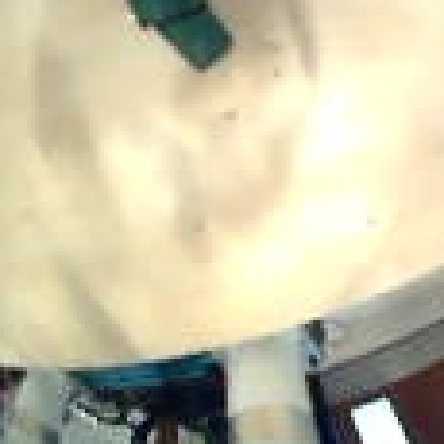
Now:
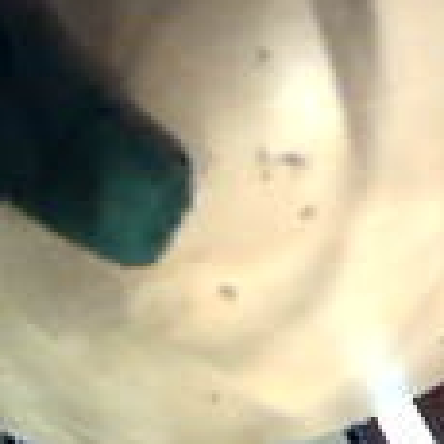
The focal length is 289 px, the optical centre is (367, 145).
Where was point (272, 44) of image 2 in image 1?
[268, 6]
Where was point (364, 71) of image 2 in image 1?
[301, 19]
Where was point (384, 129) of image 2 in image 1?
[309, 43]
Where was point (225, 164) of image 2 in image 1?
[246, 48]
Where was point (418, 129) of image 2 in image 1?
[325, 46]
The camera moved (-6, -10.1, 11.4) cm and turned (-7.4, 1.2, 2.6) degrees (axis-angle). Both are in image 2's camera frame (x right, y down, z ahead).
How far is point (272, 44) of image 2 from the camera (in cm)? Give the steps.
In image 1: (268, 6)
Lens distortion: too large to triangulate
Depth by eye ≈ 7.0 cm
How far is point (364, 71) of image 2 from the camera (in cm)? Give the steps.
In image 1: (301, 19)
Lens distortion: too large to triangulate
Depth by eye ≈ 8.3 cm
